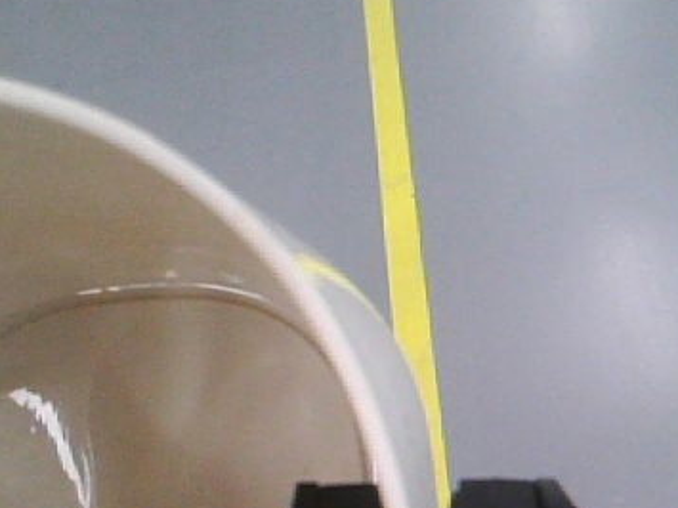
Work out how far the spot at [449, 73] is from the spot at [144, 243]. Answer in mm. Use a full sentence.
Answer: The vector from the spot at [449, 73] to the spot at [144, 243] has a length of 1541 mm.
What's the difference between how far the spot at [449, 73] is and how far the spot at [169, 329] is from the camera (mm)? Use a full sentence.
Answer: The spot at [449, 73] is more remote from the camera than the spot at [169, 329] by 1467 mm.
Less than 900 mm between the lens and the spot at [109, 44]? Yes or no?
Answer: no
